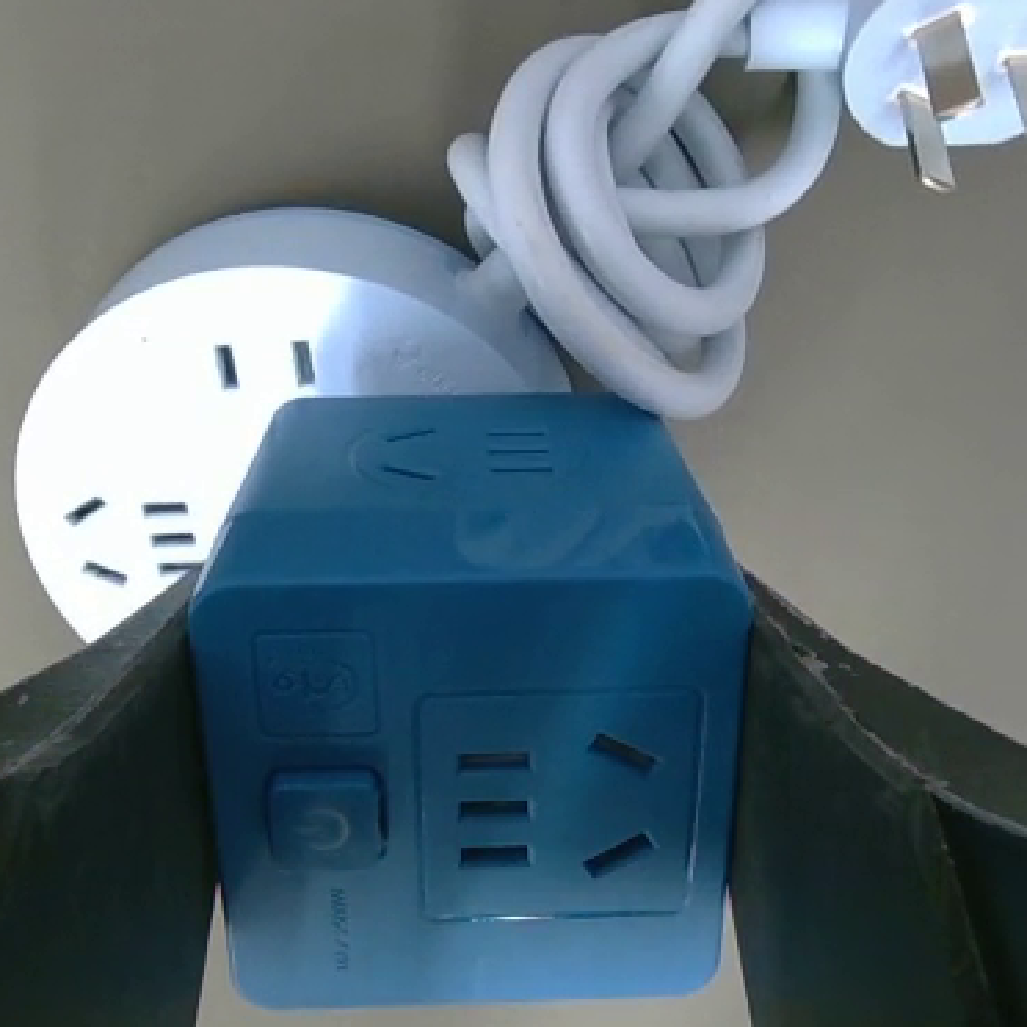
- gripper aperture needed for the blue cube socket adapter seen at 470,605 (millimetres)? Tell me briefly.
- About 55mm, judging by the image.
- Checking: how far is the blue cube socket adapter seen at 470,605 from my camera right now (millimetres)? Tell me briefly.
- Somewhere near 108mm.
